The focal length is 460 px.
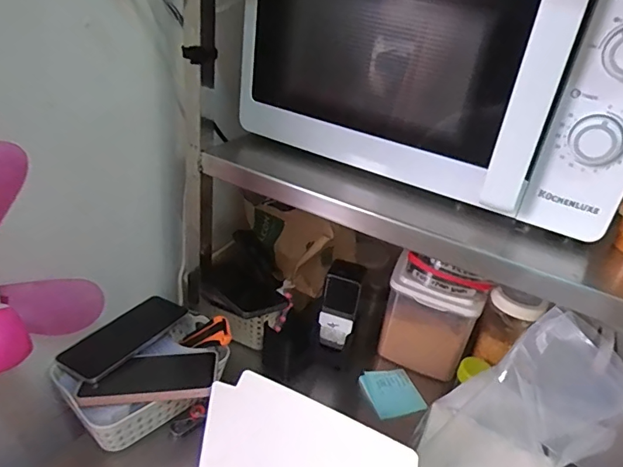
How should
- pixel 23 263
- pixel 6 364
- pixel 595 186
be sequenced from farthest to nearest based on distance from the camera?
pixel 23 263, pixel 595 186, pixel 6 364

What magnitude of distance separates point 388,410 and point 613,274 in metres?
0.339

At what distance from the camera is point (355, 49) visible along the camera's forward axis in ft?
1.941

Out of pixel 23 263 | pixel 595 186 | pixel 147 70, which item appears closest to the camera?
pixel 595 186

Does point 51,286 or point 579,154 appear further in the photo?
point 51,286

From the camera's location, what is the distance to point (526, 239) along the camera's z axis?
48.9 cm

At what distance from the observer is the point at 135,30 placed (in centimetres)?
57.6

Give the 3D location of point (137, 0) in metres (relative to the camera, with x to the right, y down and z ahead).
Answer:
(-0.193, -0.258, 0.510)

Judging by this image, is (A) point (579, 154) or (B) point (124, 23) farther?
(B) point (124, 23)

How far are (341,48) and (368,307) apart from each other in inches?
15.66

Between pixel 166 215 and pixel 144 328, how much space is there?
18.1 cm

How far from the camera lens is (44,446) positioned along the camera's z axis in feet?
1.980

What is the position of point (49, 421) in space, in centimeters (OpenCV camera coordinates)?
(-33.4, 24.0, 60.2)

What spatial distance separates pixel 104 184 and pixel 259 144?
0.238m

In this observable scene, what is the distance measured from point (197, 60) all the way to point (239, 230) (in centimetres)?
29.5

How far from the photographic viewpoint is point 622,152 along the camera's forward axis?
400 millimetres

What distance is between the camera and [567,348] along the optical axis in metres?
0.338

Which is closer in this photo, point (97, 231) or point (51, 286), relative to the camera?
point (51, 286)

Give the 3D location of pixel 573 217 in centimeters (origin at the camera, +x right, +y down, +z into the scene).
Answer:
(25.1, -1.5, 44.3)

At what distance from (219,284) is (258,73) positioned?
1.178ft

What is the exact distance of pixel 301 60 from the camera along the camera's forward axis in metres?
0.576

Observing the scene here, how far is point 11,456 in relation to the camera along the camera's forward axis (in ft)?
1.861

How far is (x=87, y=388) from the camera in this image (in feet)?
1.793
